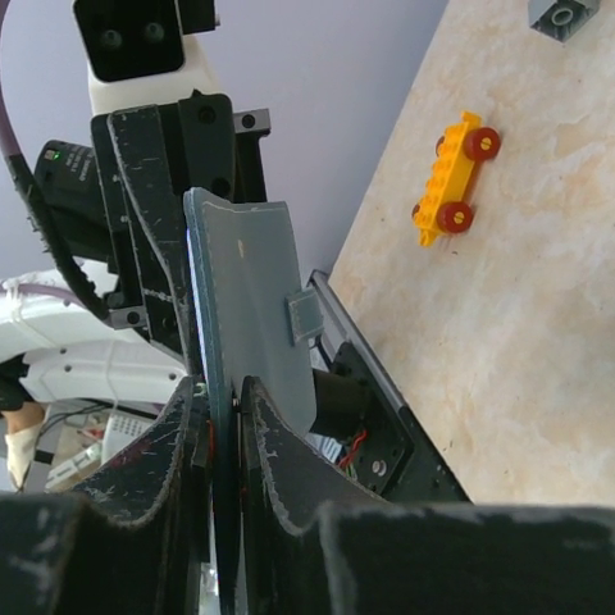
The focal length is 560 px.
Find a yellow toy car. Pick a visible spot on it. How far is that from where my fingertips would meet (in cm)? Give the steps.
Where the fingertips would meet: at (226, 388), depth ≈ 14.9 cm
Yellow toy car: at (442, 217), depth ≈ 47.4 cm
Ahead = object depth − fingertip depth = 47.4 − 14.9 = 32.5 cm
Right of the fingertips ≈ 17.7 cm
Down from the fingertips ≈ -10.1 cm
Straight-line distance = √(ahead² + right² + down²) = √(32.5² + 17.7² + (-10.1)²) = 38.4 cm
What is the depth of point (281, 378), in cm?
18.1
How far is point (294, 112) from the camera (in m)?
0.717
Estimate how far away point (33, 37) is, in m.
0.654
